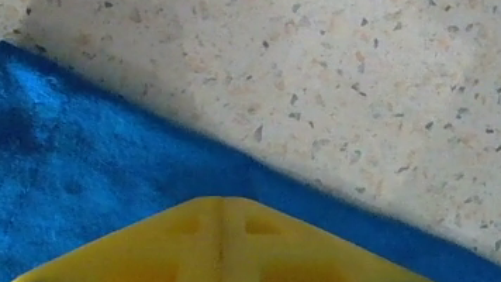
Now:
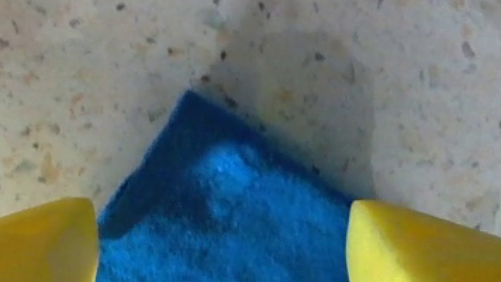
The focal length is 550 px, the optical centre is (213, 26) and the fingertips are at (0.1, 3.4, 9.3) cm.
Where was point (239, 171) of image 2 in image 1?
[51, 99]
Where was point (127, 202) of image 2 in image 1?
out of view
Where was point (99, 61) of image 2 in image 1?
out of view
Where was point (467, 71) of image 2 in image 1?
[230, 3]
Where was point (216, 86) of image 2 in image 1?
[26, 37]
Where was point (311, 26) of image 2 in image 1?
out of view
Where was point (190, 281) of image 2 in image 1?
[27, 199]
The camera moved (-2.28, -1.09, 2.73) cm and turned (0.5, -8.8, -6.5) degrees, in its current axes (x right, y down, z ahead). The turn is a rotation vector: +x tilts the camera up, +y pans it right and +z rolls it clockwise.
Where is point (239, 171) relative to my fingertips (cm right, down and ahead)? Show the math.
Match in image 1: (51, 99)
Lens distortion: small
Corrected for the turn = (51, 99) rotated by (-0.5, 8.8, 6.5) degrees = (132, 88)
Disparity in x = 132 - 239 = -107 px
Pixels from centre = 132 - 213 = -81 px
Depth = (focal length · move right - pixels from centre · move ahead) / disparity = (550 · (-2.28) - (-81) · 2.73) / (-107) = (-1254 - (-221.13)) / (-107) = -1032.87 / (-107) = 9.7 cm
Right of the camera = (x - centre x) · depth / focal length = (239 - 213) · 9.7 / 550 = 0.5 cm
Down from the camera = (y - centre y) · depth / focal length = (171 - 26) · 9.7 / 550 = 2.6 cm
Offset = (right, down, depth) - fingertips = (0.5, 2.6, 9.7) - (0.1, 3.4, 9.3) = (0.4, -0.8, 0.4) cm
Would the fingertips close on that exact spot? maybe
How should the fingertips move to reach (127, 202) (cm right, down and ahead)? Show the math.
Match in image 1: out of view, so can't triangulate
Depth ≈ 9.9 cm
Right of the camera = (x - centre x) · depth / focal length = (127 - 213) · 9.9 / 550 = -1.5 cm
Down from the camera = (y - centre y) · depth / focal length = (202 - 26) · 9.9 / 550 = 3.2 cm
Offset = (right, down, depth) - fingertips = (-1.5, 3.2, 9.9) - (0.1, 3.4, 9.3) = (-1.6, -0.2, 0.6) cm
Would the fingertips close on that exact spot? maybe
